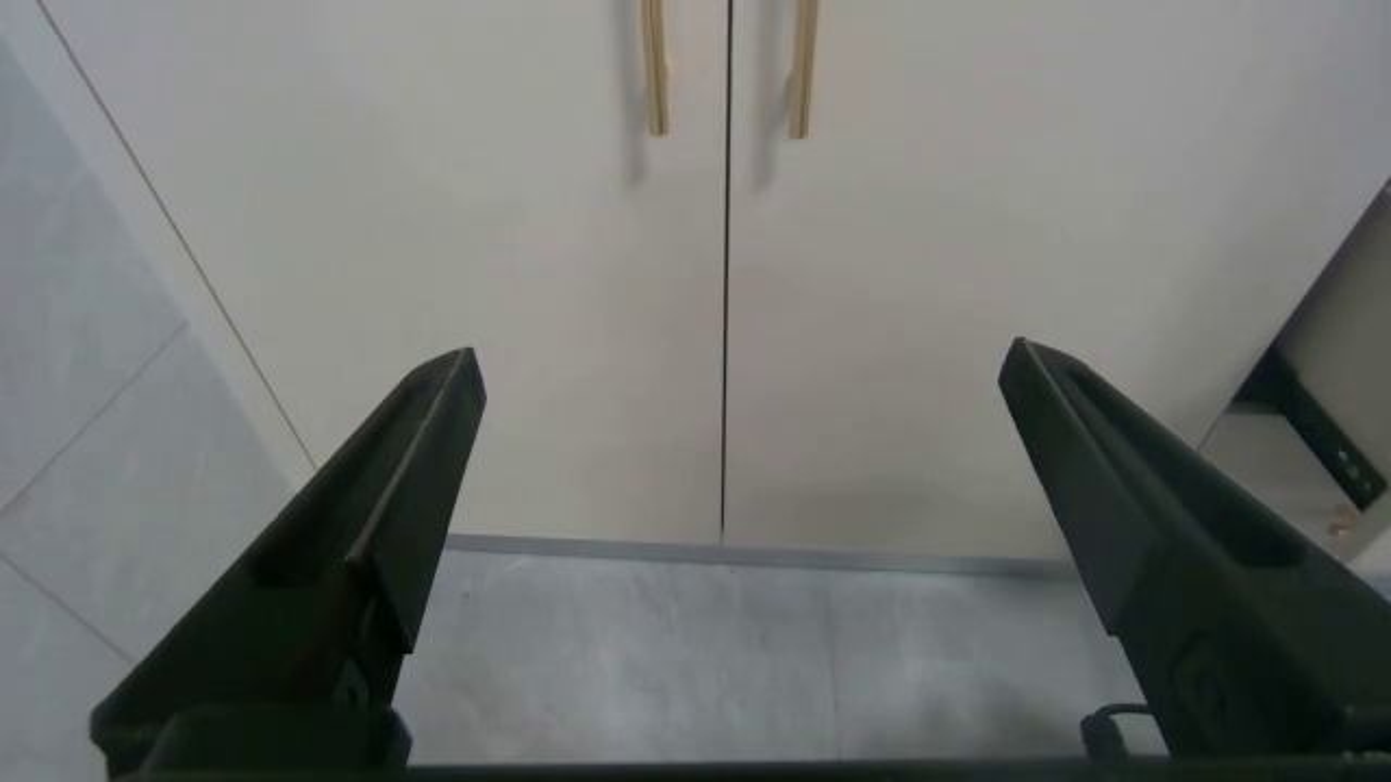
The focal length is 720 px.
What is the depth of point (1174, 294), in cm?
48.1
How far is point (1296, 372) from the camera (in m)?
0.531
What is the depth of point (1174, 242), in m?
0.454
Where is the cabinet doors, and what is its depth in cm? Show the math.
Location: (916, 283)
Edges: (731, 280), (1313, 280)
Apparent size = 1313 - 731 = 582 px
Physical size ≈ 38.7 cm
Distance = focal length * physical size / apparent size = 720 * 38.7 / 582 = 47.9 cm
